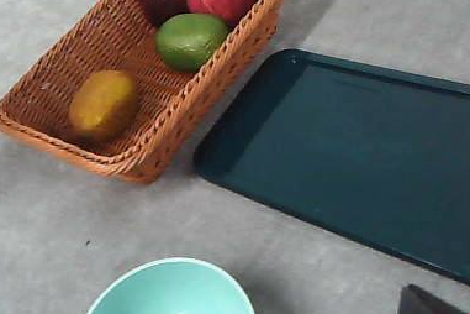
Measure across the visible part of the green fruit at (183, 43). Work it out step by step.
Physical size: about 6.3 cm
Endpoints: (165, 62), (212, 14)
Size in the image = sqrt((212 - 165)^2 + (62 - 14)^2) = 67 px
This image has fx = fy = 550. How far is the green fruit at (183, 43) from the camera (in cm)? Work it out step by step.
Distance from the camera = focal length * physical size / size in the image = 550 * 6.3 / 67 = 51.7 cm
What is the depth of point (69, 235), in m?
0.487
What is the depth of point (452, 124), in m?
0.430
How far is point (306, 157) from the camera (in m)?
0.454
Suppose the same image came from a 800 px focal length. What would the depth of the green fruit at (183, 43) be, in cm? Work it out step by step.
Distance from the camera = focal length * physical size / size in the image = 800 * 6.3 / 67 = 75.2 cm
